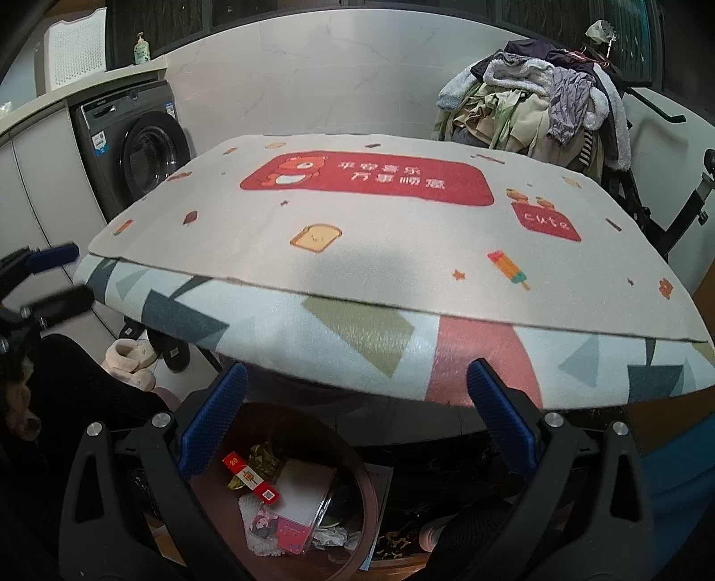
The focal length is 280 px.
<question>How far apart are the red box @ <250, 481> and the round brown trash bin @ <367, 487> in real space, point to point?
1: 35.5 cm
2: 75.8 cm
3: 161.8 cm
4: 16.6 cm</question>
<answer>4: 16.6 cm</answer>
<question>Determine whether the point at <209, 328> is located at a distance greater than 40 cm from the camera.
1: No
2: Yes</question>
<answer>1: No</answer>
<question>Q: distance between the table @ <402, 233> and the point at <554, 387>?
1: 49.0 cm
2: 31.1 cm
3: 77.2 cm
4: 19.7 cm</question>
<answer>4: 19.7 cm</answer>
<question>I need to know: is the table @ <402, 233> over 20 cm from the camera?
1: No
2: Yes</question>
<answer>2: Yes</answer>
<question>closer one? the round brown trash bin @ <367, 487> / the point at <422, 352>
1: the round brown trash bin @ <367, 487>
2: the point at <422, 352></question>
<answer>2: the point at <422, 352></answer>
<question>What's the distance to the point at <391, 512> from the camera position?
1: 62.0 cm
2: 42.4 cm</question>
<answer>2: 42.4 cm</answer>
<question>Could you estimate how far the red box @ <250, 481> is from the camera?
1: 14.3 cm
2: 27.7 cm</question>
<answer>2: 27.7 cm</answer>
